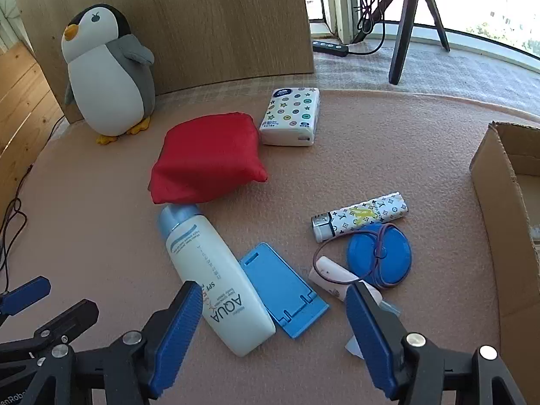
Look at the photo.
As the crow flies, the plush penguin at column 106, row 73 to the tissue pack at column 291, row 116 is 252 mm.
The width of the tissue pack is 55 mm.
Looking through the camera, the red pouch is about 214 mm away.
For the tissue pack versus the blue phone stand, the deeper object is the tissue pack.
